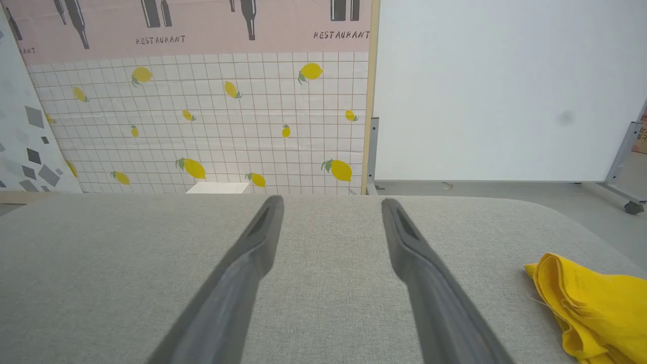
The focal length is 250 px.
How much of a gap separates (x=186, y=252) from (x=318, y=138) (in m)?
0.658

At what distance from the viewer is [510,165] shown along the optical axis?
1094 millimetres

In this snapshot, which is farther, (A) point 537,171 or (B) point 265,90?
(A) point 537,171

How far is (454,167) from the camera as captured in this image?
1111mm

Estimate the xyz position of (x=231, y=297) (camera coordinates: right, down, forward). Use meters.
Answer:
(-0.025, 0.032, 0.068)

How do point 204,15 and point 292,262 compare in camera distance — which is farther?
point 204,15

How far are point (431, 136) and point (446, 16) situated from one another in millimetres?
440

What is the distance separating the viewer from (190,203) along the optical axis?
442 mm

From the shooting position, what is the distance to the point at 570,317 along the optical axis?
21.9cm

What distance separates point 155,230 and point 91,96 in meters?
0.903

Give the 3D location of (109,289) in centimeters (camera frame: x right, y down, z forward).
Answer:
(-23.8, 12.0, 26.7)

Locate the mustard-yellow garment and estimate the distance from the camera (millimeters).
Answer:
(592, 309), 211 millimeters

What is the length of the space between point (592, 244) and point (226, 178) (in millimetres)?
1039

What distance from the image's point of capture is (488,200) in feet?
1.539

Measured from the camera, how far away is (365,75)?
0.807 meters

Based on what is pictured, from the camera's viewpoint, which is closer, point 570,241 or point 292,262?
point 292,262

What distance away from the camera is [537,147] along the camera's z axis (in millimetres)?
1052

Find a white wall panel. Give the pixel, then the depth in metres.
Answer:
(506, 85), 0.952 metres

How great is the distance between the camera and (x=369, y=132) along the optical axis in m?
0.887
